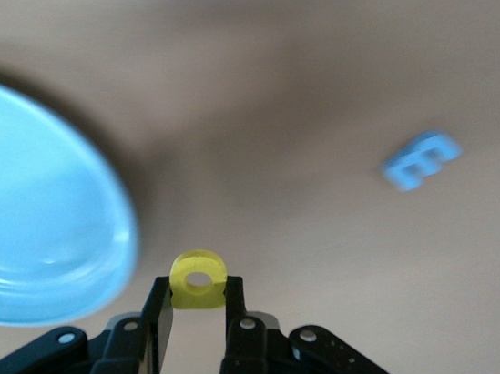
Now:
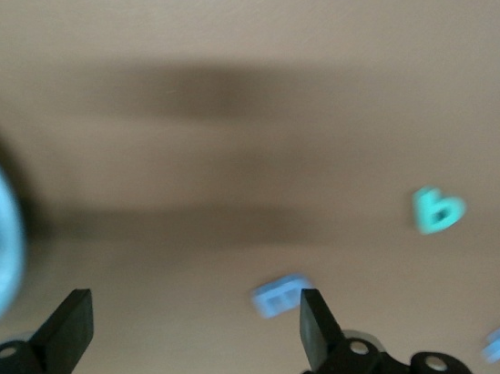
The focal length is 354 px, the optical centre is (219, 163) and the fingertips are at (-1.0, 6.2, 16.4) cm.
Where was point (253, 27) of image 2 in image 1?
out of view
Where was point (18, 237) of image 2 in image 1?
[122, 198]
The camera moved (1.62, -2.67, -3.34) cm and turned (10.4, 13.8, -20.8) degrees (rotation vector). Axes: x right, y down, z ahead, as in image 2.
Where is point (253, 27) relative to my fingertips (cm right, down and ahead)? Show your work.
Same point in image 1: out of view, so can't triangulate
Estimated depth ≈ 19.7 cm
Right of the camera = (x − centre x) × depth / focal length = (253 − 219) × 19.7 / 354 = 1.9 cm
Down from the camera = (y − centre y) × depth / focal length = (27 − 163) × 19.7 / 354 = -7.6 cm
From the fingertips = (right, down, depth) − fingertips = (1.9, -7.6, 19.7) − (-1.0, 6.2, 16.4) = (2.9, -13.8, 3.3) cm
Would closing now pinch that exact spot? no
